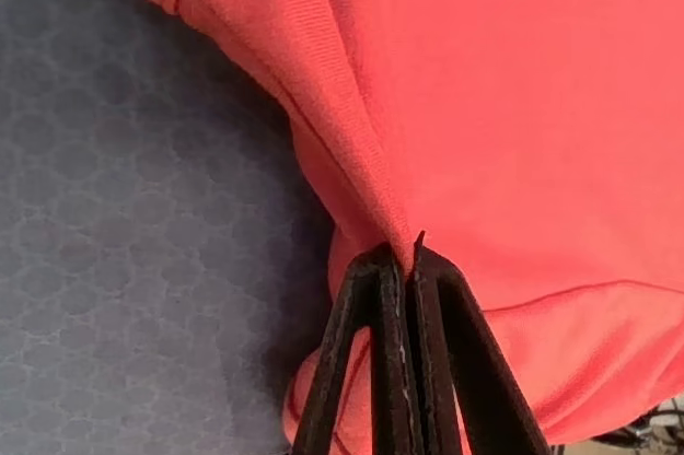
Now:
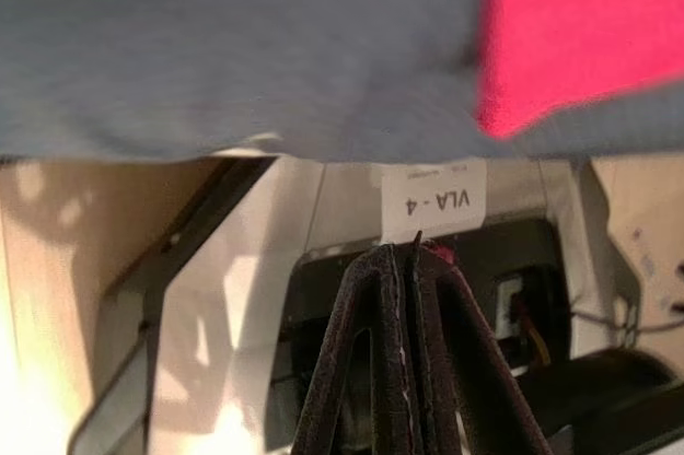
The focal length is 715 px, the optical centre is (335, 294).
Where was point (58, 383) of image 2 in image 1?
out of view
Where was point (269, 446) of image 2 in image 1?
out of view
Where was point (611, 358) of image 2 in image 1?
out of view
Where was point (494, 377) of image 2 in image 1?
on the gripper
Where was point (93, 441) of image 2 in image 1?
out of view
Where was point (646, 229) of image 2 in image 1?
hidden
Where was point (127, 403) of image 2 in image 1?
out of view
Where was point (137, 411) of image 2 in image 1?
out of view
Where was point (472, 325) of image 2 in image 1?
on the gripper
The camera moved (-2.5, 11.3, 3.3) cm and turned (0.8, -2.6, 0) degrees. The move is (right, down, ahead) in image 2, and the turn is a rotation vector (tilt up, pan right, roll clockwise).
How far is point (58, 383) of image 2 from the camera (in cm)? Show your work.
Match in image 1: out of view, so can't triangulate
Depth ~ 67.1 cm
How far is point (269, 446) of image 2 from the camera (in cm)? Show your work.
Match in image 1: out of view, so can't triangulate
Depth ~ 58.6 cm
